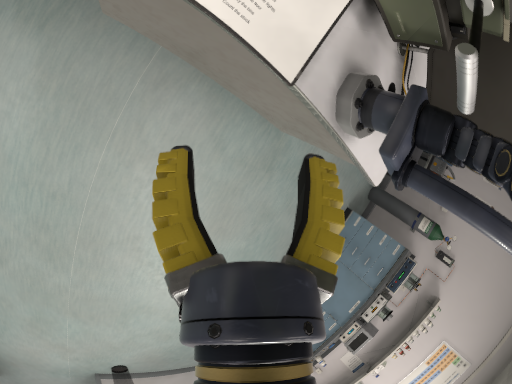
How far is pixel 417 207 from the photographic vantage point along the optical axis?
2.245 meters

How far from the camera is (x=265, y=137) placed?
52.24 inches

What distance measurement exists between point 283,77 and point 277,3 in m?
0.127

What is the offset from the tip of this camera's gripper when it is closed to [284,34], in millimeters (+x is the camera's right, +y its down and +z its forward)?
(49, -240, 163)

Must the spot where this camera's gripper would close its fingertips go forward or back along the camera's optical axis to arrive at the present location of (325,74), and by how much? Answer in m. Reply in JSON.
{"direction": "forward", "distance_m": 0.278}

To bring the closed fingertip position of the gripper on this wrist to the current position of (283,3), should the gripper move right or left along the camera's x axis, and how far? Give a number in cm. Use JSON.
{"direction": "right", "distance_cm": 4.7}

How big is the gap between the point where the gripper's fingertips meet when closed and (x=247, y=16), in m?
0.269

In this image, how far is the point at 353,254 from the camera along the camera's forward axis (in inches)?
82.36

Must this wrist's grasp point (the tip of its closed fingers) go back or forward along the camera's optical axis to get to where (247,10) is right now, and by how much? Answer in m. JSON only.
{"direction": "forward", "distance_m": 0.116}

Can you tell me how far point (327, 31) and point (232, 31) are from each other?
195mm

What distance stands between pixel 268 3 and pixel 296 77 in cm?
13.6

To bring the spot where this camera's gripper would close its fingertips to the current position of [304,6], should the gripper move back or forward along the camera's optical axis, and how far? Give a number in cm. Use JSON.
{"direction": "forward", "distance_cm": 15.0}

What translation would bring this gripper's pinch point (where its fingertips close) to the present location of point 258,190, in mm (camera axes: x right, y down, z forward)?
(21, -2, 1383)

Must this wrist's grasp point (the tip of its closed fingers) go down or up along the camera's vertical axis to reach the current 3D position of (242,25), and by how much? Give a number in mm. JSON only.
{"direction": "up", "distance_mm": 225}

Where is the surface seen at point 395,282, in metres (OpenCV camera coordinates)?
(1.411, 0.916, 1.798)

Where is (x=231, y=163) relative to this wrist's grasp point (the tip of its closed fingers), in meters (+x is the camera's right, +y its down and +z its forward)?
(-0.140, -0.159, 1.164)

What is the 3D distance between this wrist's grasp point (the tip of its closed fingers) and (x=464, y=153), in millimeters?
402

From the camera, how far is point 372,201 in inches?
100.54

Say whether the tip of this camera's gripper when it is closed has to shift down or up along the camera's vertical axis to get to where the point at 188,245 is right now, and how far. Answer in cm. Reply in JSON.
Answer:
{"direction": "down", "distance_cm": 2.8}

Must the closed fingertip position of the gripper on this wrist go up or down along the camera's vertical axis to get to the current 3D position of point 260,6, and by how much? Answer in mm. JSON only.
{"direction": "up", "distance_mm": 262}
